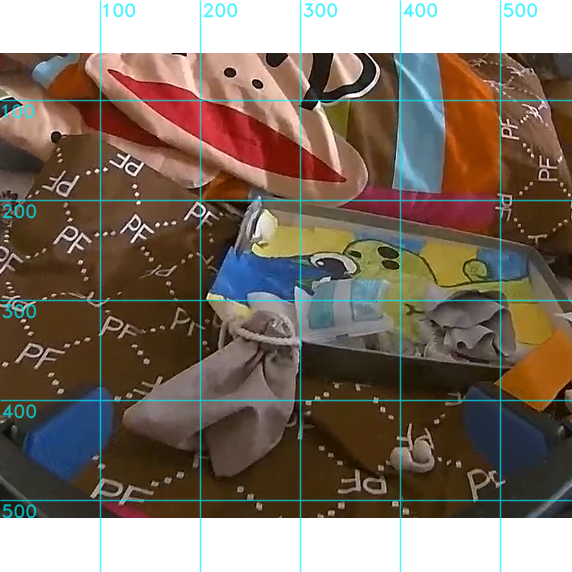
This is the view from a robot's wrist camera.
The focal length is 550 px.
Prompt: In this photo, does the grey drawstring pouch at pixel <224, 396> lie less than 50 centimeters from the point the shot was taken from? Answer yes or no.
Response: Yes.

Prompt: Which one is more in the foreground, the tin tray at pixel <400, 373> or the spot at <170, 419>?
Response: spot at <170, 419>

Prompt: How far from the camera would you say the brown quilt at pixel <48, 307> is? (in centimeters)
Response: 43.7

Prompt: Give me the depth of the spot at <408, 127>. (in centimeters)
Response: 63.7

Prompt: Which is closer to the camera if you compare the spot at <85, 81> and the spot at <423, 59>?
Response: spot at <85, 81>

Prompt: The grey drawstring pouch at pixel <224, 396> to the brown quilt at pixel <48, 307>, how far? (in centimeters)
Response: 19.6

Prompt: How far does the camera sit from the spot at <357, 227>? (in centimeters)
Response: 64.0

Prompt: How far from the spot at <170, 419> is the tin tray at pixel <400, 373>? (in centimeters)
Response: 19.6

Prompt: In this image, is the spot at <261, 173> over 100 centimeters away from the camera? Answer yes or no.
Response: No.

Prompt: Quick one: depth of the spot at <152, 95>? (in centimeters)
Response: 56.0

